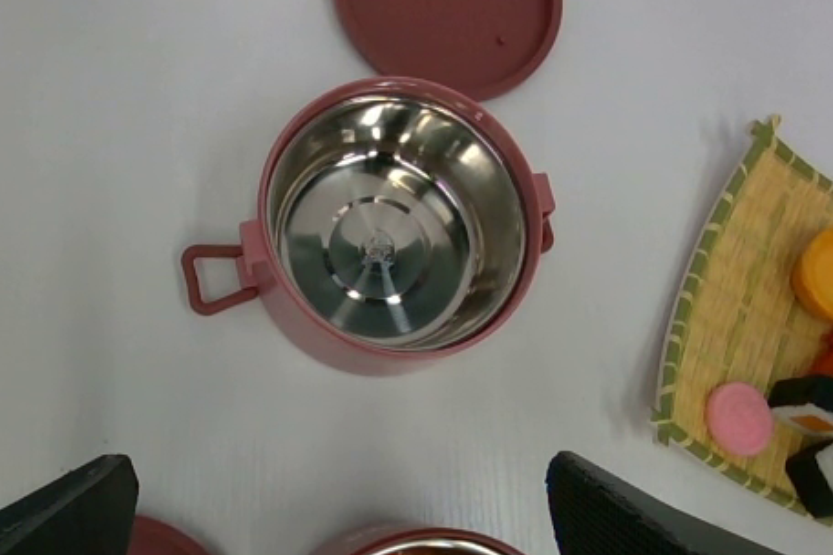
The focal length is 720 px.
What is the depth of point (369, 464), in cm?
39.7
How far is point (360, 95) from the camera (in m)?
0.357
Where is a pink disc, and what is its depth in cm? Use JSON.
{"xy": [742, 424], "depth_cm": 42.1}
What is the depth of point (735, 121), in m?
0.464
